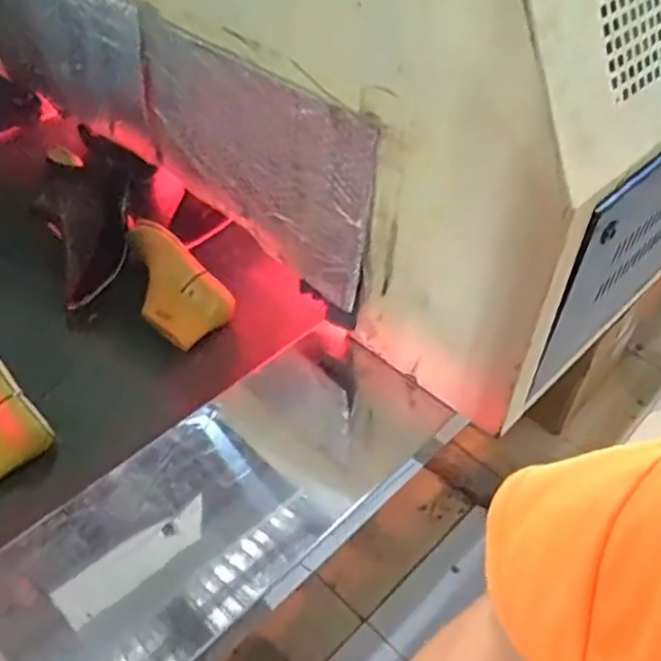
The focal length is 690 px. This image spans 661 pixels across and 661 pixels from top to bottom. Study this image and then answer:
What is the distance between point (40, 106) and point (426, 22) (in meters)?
0.953

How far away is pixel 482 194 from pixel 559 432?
4.058ft

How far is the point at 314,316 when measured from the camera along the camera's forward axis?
3.384 feet

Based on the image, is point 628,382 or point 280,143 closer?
point 280,143

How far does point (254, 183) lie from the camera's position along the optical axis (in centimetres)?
89.0

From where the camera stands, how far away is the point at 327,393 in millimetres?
1037

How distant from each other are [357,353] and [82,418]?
45.0 cm

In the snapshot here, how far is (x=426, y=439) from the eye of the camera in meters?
0.922

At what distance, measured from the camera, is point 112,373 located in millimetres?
1032

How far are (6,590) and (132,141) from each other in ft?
3.434

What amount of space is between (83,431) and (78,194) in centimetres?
36.6

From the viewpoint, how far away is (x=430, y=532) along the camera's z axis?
60.70 inches

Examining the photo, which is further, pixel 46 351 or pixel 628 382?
pixel 628 382

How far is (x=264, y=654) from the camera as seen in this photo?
4.323 feet

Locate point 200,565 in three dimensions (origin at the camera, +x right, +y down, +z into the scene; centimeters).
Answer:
(-28.9, 52.1, 152.7)

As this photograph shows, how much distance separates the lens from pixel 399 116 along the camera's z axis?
666 mm

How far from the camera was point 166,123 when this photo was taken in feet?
3.177

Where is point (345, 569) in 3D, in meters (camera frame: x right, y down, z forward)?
(0.031, 0.506, 1.457)

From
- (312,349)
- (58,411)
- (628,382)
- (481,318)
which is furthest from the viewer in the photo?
(628,382)

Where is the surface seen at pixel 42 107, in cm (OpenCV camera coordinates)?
(-54.2, -42.0, 129.6)

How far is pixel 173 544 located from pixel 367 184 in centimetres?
102.7

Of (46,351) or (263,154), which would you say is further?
(46,351)

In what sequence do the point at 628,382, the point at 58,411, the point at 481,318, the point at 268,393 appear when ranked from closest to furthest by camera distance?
the point at 481,318 < the point at 58,411 < the point at 268,393 < the point at 628,382
